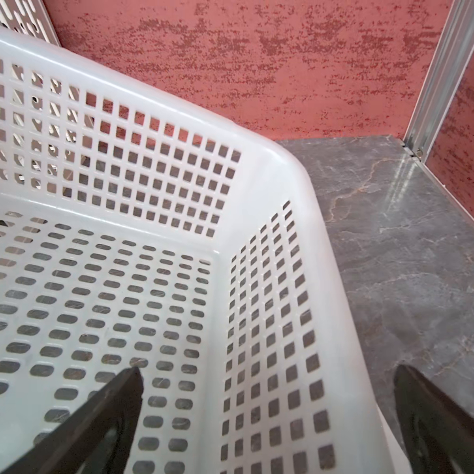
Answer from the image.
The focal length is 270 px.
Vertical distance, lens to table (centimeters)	19.4
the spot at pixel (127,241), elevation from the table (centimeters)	4.5
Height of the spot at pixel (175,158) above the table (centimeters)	9.8
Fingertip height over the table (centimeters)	9.1
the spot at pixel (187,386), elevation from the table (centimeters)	2.8
